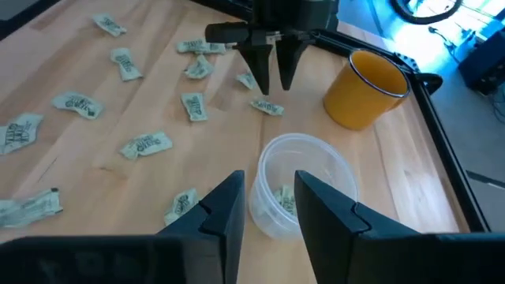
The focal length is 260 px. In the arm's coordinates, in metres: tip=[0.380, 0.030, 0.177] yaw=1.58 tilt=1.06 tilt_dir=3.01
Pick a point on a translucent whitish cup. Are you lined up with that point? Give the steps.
Translucent whitish cup: pixel (295, 152)
Where the gripper would land if lowered straight down: (214, 276)
Offset right in the picture ≈ 0.074 m
Offset up in the picture ≈ 0.120 m
Picture right, in the arm's axes = (cos(yaw), sin(yaw)) = (cos(1.58), sin(1.58)) = (-0.009, 1.000)
Picture up, in the arm's axes = (-sin(yaw), cos(yaw)) = (-1.000, -0.009)
Move = offset right × picture right + offset up × picture up = 0.074 × (-0.009, 1.000) + 0.120 × (-1.000, -0.009) = (-0.121, 0.073) m
Goal = tip + move = (0.380, 0.030) + (-0.121, 0.073) = (0.259, 0.103) m
Distance to move = √((-0.121)² + 0.073²) = 0.141 m
Lined up (within 0.02 m)? 0.141 ≥ 0.02, so no
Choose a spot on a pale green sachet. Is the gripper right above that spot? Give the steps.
Pale green sachet: pixel (71, 101)
Where the gripper would land if lowered straight down: (214, 276)
Offset right in the picture ≈ -0.195 m
Offset up in the picture ≈ 0.179 m
Picture right, in the arm's axes = (cos(yaw), sin(yaw)) = (cos(1.58), sin(1.58)) = (-0.009, 1.000)
Picture up, in the arm's axes = (-sin(yaw), cos(yaw)) = (-1.000, -0.009)
Move = offset right × picture right + offset up × picture up = -0.195 × (-0.009, 1.000) + 0.179 × (-1.000, -0.009) = (-0.177, -0.197) m
Goal = tip + move = (0.380, 0.030) + (-0.177, -0.197) = (0.203, -0.167) m
Distance to move = √((-0.177)² + (-0.197)²) = 0.265 m
Lined up (within 0.02 m)? 0.265 ≥ 0.02, so no
